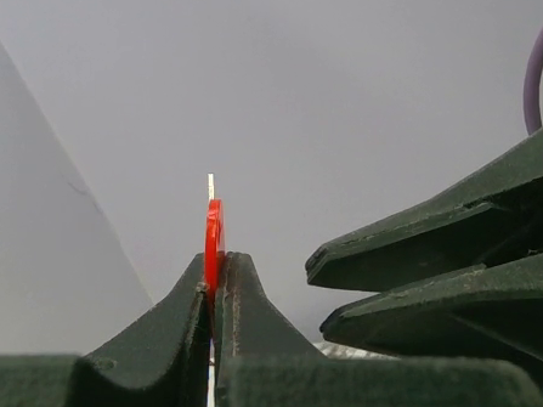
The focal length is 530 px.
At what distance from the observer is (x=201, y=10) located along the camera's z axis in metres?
0.764

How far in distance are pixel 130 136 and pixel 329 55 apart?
0.369 meters

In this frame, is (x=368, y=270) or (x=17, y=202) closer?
(x=368, y=270)

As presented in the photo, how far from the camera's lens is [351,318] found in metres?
0.151

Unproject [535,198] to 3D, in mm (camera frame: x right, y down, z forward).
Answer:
(82, -2, 167)

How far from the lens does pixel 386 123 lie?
2.527 feet

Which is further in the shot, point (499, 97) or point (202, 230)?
point (202, 230)

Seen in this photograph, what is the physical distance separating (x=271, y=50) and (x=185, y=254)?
0.414 meters

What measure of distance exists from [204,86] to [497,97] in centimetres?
42.1

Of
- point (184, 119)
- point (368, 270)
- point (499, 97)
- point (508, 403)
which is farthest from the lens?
point (184, 119)

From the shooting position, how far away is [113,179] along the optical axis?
37.11 inches

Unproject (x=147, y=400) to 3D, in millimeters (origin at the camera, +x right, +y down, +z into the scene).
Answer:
(-10, 16, 44)

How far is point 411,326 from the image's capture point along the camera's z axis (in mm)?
155

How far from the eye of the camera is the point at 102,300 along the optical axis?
926mm

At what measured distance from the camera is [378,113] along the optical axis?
0.766m

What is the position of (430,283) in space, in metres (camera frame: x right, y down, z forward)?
(0.044, 0.022, 0.150)

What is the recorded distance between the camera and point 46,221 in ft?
2.823

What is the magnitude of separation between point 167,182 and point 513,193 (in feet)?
2.608

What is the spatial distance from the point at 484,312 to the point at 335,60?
0.639m

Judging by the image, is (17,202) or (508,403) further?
(17,202)

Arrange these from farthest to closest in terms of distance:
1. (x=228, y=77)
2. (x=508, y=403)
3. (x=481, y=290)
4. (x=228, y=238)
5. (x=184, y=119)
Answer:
(x=228, y=238) → (x=184, y=119) → (x=228, y=77) → (x=481, y=290) → (x=508, y=403)

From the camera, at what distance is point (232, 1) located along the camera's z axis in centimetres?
74.8

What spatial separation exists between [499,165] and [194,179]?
75.7 centimetres
